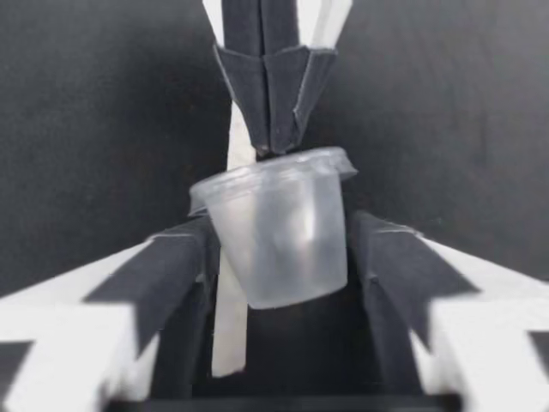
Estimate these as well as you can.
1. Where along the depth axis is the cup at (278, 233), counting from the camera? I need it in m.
about 0.123 m
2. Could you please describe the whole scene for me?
A small, pale translucent cup with a rim sits in the middle of the view, surrounded by black and white gripper fingers. A thin whitish strip runs behind it, and the background surface is dark.
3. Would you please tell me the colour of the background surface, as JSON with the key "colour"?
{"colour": "black"}
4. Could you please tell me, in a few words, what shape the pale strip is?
Long, thin and straight
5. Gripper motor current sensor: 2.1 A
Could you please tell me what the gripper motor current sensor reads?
The gripper motor current sensor reads 2.1 A.
